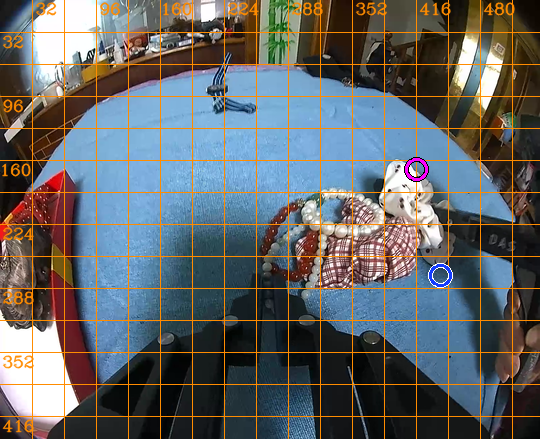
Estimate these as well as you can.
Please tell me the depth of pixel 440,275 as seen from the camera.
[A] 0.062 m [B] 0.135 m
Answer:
[B] 0.135 m
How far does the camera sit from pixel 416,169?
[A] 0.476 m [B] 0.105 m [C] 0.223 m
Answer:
[C] 0.223 m
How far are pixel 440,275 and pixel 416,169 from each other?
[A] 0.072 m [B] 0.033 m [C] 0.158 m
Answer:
[C] 0.158 m
